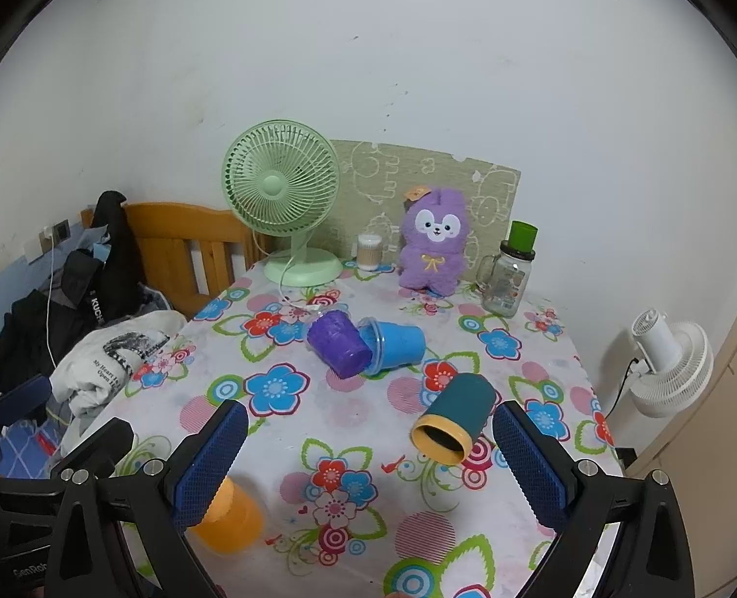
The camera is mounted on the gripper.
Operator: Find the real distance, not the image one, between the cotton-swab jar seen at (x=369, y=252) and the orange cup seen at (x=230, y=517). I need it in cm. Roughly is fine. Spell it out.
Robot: Fifty-seven centimetres.
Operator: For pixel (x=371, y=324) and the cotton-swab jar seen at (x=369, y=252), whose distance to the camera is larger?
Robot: The cotton-swab jar seen at (x=369, y=252).
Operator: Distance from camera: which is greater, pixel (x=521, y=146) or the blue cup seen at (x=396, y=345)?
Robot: Pixel (x=521, y=146).
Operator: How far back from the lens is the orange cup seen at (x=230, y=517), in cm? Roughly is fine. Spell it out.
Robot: Seventeen centimetres.
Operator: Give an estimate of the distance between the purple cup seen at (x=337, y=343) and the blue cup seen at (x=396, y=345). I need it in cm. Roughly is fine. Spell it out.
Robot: Seven centimetres.
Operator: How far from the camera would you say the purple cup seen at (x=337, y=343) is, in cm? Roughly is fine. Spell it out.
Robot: Thirty-seven centimetres.
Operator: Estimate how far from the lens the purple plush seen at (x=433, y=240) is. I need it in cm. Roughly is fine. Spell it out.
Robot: Fifty-seven centimetres.
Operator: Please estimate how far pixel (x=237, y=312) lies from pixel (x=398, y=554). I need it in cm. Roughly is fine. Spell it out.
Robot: Forty-five centimetres.
